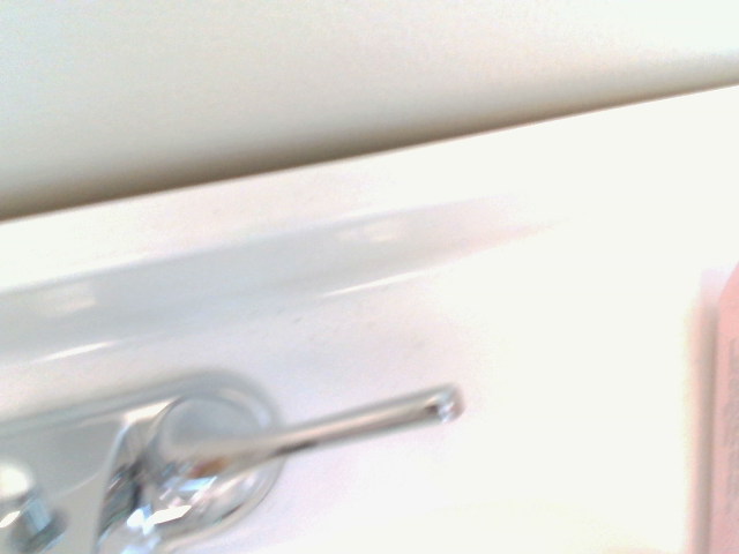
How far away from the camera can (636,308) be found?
0.977 feet

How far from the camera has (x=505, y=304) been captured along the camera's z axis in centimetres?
28.4

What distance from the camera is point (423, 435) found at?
28.6cm

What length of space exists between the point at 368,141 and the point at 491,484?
150 millimetres

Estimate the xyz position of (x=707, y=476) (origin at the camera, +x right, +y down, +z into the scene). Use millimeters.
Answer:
(151, 93, 319)

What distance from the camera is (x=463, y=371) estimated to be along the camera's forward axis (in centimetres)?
28.5

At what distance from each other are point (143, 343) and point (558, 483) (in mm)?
180

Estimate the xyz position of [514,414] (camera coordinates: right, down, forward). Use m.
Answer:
(0.060, 0.060, 0.292)

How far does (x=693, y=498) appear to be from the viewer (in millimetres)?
317

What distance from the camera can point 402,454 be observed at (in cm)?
28.5

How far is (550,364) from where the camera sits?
29.2 cm

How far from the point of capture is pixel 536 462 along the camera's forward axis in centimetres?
29.7

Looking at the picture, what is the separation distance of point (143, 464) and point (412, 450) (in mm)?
104

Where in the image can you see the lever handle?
[348, 429]
